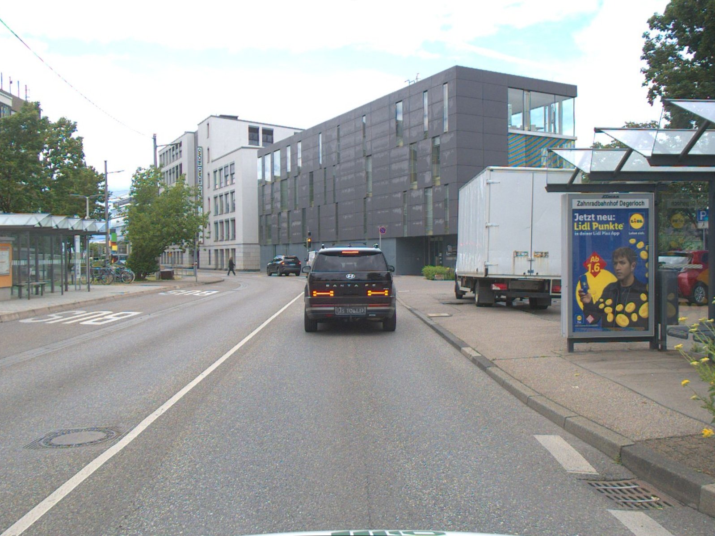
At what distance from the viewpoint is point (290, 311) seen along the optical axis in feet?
67.3

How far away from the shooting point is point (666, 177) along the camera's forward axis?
29.7ft

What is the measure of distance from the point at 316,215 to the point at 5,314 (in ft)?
164

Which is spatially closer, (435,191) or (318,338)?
(318,338)

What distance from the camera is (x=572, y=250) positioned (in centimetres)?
1047

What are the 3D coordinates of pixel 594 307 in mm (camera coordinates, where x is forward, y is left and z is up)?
(10524, -3436, -551)

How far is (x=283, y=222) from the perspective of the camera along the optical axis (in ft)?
249

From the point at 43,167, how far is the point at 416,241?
89.0 feet

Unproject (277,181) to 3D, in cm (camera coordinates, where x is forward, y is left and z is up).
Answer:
(7835, 873, 903)

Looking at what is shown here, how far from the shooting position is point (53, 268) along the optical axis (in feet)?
93.7

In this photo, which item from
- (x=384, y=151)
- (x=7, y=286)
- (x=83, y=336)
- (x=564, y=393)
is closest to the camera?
(x=564, y=393)

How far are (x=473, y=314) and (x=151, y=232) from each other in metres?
32.7

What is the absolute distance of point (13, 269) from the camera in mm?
23866

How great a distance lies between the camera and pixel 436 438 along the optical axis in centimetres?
635

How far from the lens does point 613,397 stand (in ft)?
24.0

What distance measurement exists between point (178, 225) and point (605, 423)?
130ft

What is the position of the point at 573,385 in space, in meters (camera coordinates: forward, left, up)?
(8.04, -2.39, -1.24)

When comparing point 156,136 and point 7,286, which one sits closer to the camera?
point 7,286

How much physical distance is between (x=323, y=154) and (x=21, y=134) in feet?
95.8

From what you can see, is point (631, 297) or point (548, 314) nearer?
point (631, 297)

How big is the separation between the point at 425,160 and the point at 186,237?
684 inches

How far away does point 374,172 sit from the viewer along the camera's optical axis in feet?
188

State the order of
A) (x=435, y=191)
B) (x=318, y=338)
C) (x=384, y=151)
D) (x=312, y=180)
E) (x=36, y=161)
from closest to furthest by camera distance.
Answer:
(x=318, y=338)
(x=36, y=161)
(x=435, y=191)
(x=384, y=151)
(x=312, y=180)
